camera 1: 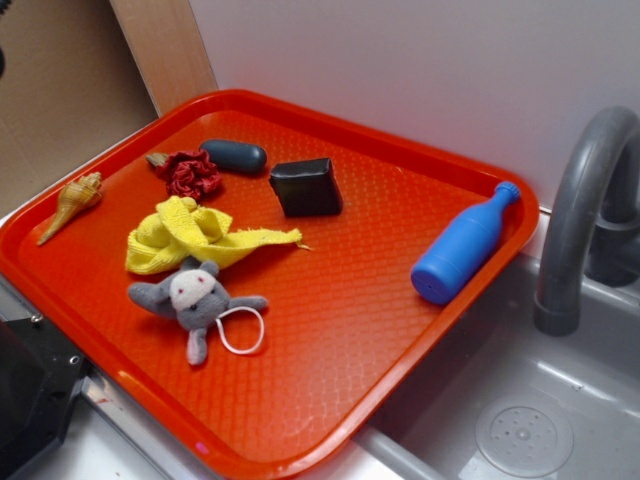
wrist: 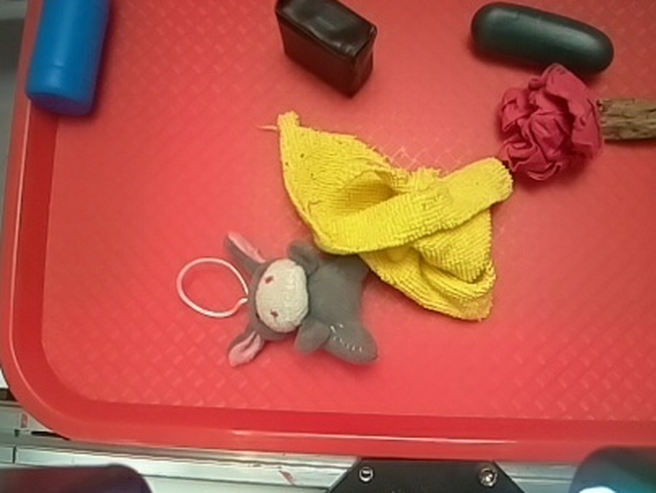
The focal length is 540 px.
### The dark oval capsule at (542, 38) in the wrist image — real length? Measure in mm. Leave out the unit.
76

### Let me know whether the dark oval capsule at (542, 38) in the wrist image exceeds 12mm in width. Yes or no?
Yes

